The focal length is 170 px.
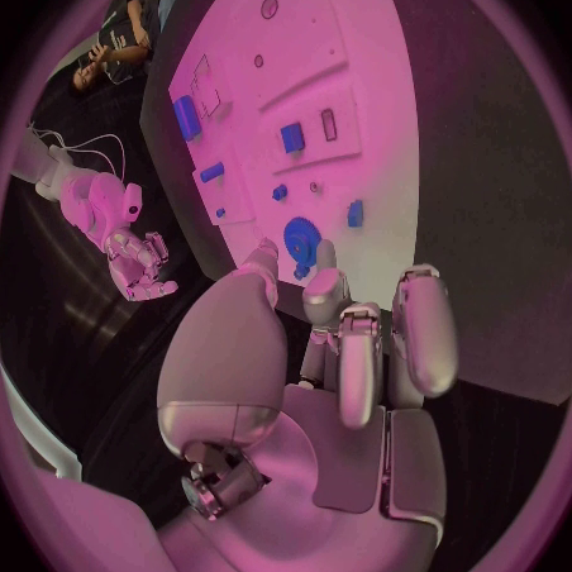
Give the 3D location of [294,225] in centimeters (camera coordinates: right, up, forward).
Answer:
(1.1, 6.4, 22.3)

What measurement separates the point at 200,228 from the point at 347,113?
1.514ft

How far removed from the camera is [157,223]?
0.909m

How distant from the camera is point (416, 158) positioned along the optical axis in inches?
4.07

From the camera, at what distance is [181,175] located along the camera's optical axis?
0.369 meters

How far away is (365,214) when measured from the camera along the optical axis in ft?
0.538

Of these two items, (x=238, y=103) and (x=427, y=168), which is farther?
(x=238, y=103)

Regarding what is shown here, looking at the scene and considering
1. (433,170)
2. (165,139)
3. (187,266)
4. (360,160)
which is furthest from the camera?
(187,266)

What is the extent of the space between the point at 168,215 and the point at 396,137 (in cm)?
124.2

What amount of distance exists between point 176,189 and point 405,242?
1.877 ft

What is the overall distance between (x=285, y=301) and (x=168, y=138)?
44.2 cm

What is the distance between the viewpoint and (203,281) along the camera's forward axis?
129.0 cm

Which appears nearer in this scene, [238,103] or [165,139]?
[238,103]

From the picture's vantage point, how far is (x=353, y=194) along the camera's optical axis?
6.29 inches

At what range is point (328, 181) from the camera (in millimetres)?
170

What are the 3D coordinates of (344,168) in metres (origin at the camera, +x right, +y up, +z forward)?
(0.058, 0.094, 0.151)

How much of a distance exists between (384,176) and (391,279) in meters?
0.096

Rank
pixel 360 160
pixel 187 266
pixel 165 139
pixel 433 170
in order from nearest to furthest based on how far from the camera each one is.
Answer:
pixel 433 170
pixel 360 160
pixel 165 139
pixel 187 266

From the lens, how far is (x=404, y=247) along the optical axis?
152mm

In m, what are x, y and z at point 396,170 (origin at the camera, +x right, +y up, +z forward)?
(0.098, 0.083, 0.120)

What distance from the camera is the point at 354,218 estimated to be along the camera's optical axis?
14.9 cm

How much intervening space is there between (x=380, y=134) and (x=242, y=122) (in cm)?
17.2

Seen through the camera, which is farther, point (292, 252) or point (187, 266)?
point (187, 266)
